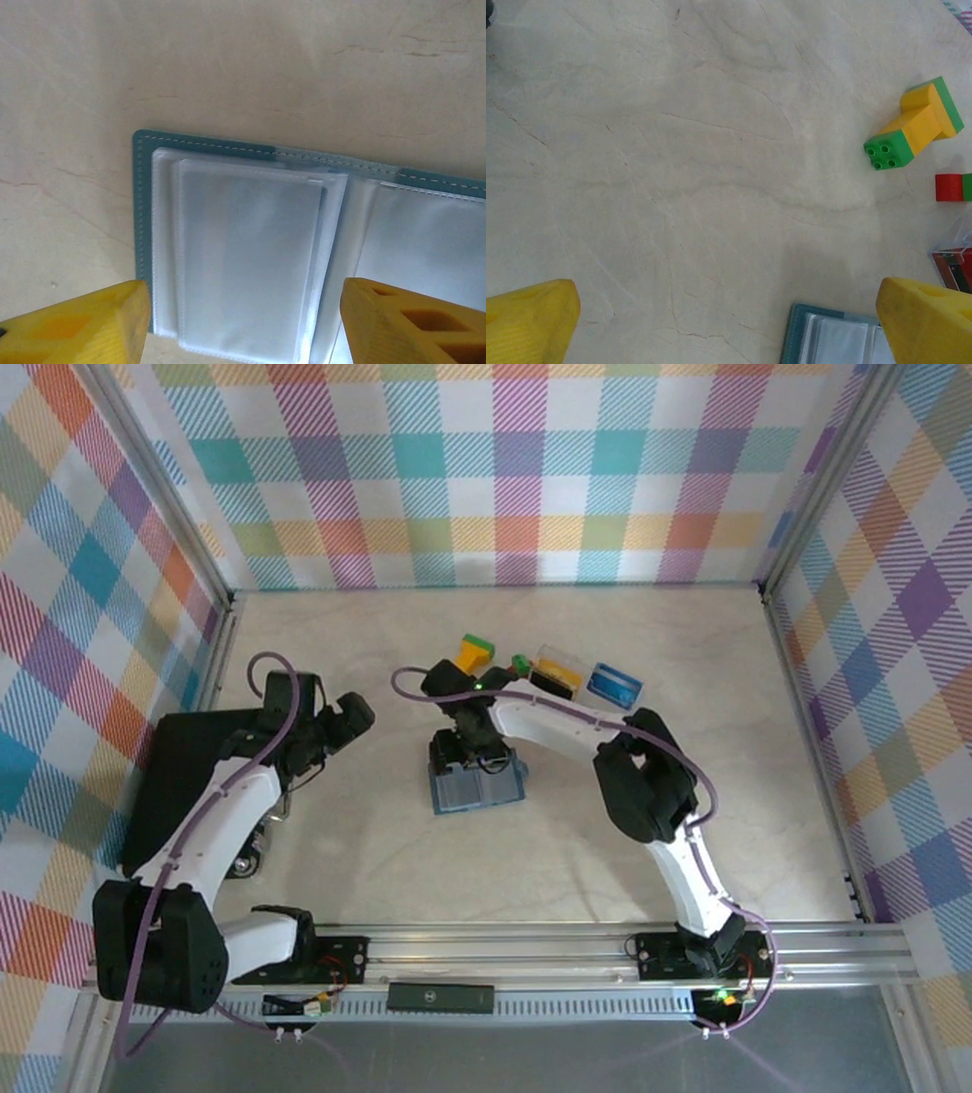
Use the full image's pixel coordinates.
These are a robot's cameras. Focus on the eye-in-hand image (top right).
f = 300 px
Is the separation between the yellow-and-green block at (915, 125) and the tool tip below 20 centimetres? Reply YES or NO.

NO

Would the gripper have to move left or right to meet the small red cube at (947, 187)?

Right

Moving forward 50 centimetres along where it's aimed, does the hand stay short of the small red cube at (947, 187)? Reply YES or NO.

NO

